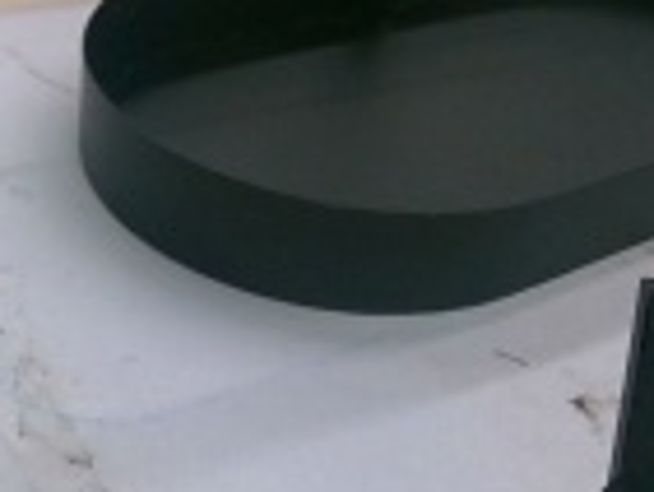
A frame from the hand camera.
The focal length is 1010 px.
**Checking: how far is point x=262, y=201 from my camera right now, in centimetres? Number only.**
23.6

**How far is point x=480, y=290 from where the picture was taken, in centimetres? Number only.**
25.9

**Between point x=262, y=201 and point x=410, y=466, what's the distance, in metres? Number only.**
0.069

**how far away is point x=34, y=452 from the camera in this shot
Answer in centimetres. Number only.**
19.7

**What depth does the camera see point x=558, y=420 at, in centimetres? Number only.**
23.2

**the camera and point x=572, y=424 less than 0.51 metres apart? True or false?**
true

